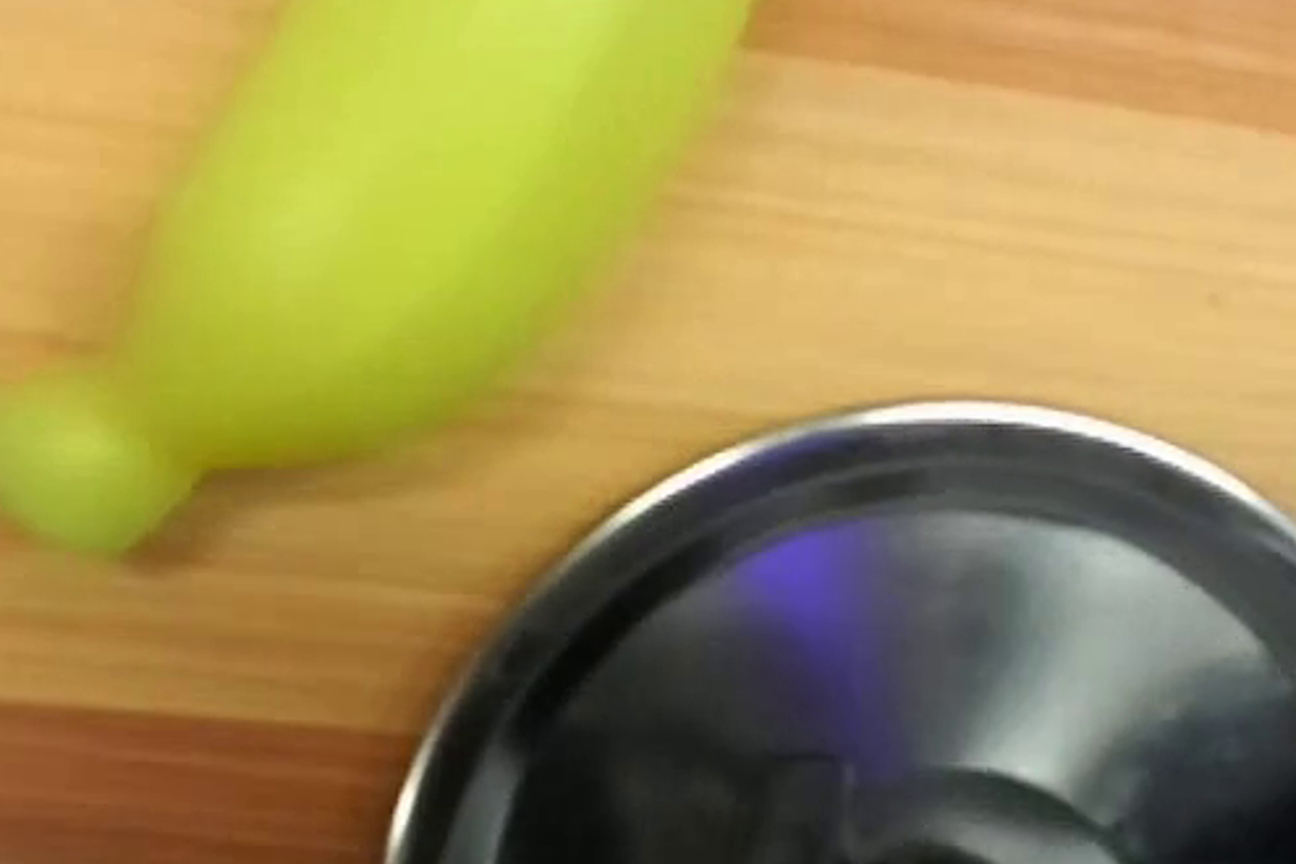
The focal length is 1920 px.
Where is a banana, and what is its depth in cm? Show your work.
Position in the image: (472, 98)
Endpoints: (273, 28), (619, 249)
Apparent size = √((619 − 273)² + (249 − 28)²) = 411 px
Actual size ≈ 2.9 cm
Distance from the camera = focal length × actual size ÷ apparent size = 1920 × 2.9 ÷ 411 = 13.5 cm
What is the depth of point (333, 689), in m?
0.174
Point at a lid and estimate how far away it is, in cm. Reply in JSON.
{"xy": [972, 608], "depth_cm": 17.3}
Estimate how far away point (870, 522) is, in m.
0.171
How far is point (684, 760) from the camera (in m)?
0.172
